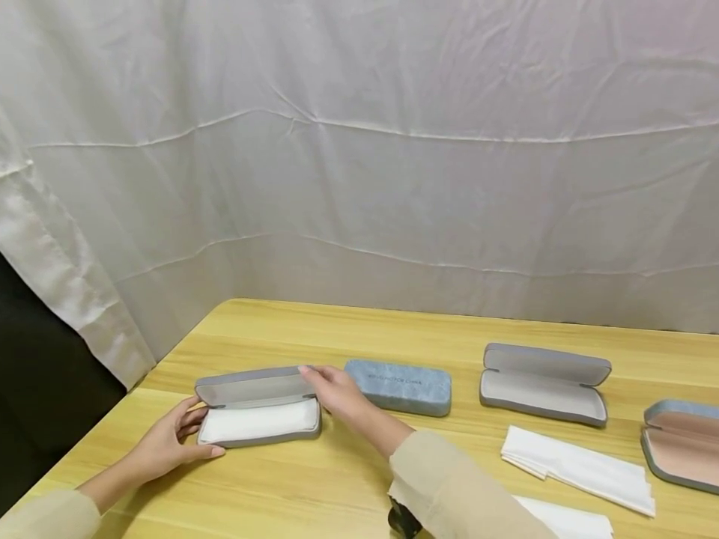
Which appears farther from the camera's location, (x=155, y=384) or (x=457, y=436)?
(x=155, y=384)

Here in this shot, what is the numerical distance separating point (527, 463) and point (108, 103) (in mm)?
728

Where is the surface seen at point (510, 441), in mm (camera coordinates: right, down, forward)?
(193, 242, 448)

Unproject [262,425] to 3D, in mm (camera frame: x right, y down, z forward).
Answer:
(-131, 233, 488)

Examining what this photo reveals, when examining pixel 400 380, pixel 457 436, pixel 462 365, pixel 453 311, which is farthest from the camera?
pixel 453 311

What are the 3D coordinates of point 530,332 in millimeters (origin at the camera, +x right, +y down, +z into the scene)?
(313, 127, 641)

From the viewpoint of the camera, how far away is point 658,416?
16.37 inches

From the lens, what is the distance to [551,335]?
62.9 centimetres

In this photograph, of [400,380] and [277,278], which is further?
[277,278]

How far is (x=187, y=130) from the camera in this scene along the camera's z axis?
590 mm

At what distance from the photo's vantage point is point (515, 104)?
48.5 centimetres

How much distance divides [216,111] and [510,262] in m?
0.564

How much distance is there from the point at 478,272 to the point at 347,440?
14.88 inches

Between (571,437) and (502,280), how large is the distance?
290 millimetres

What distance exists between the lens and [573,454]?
0.428 meters

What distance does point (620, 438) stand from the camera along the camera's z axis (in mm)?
446

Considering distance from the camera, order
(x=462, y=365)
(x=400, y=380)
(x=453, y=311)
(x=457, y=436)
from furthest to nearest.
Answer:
(x=453, y=311) → (x=462, y=365) → (x=400, y=380) → (x=457, y=436)

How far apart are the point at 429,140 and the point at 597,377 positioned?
1.456 ft

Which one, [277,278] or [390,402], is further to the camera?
[277,278]

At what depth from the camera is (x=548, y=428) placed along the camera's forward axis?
46.0 centimetres

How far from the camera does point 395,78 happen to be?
496mm

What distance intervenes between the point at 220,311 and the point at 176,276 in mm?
123

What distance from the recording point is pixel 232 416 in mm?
502
